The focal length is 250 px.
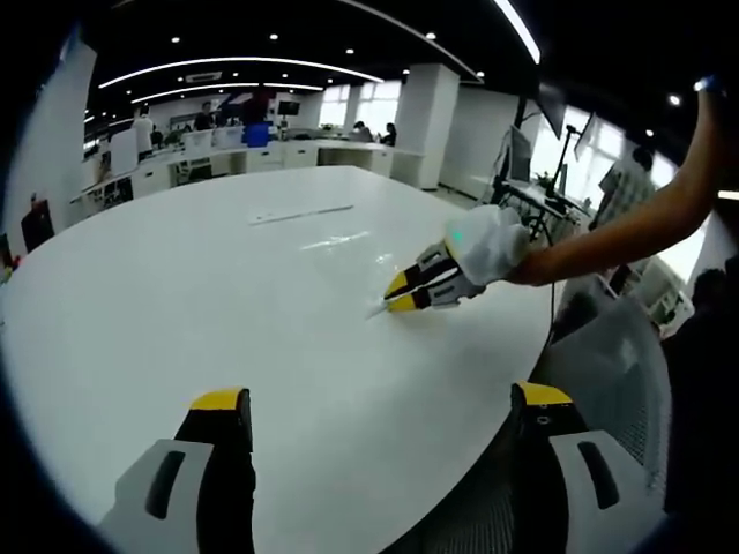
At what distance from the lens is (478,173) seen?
4453 millimetres

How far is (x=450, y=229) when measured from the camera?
228mm

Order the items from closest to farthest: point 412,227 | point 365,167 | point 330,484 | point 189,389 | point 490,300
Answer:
point 330,484 → point 189,389 → point 490,300 → point 412,227 → point 365,167

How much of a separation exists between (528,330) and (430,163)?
469.9 centimetres

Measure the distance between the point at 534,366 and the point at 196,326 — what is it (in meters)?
0.469

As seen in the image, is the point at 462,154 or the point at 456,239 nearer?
the point at 456,239

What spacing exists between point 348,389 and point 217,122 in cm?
593.0

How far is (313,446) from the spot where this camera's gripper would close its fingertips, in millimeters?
124

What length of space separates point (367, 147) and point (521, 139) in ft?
8.447

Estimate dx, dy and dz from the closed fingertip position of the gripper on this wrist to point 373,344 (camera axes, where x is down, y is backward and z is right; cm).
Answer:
(3.0, -16.6, -0.1)

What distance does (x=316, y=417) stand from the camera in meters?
0.201

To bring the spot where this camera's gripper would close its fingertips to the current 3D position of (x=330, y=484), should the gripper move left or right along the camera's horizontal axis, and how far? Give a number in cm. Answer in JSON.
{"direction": "left", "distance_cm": 3.6}

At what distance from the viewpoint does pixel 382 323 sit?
1.059 feet

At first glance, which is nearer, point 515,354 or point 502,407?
point 502,407

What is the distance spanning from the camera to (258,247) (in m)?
0.429

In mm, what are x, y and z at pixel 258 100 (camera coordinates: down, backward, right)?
(-4360, -4313, -2908)

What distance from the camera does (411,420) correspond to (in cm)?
21.2

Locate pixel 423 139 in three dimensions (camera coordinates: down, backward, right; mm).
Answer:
(-2612, -4008, 875)

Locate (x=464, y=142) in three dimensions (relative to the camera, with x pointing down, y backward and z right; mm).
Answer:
(-2886, -4387, 1873)

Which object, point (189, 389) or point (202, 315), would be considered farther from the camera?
point (202, 315)

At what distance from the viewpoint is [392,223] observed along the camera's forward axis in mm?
622

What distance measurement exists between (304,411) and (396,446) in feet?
0.306

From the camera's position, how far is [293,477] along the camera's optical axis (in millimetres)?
146

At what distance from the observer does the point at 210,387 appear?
194 millimetres

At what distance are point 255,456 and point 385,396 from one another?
14.4 centimetres

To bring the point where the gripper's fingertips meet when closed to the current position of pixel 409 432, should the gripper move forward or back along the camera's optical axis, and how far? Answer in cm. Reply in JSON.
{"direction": "forward", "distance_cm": 7.7}

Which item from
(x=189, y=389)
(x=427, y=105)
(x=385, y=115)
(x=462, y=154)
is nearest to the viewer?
(x=189, y=389)
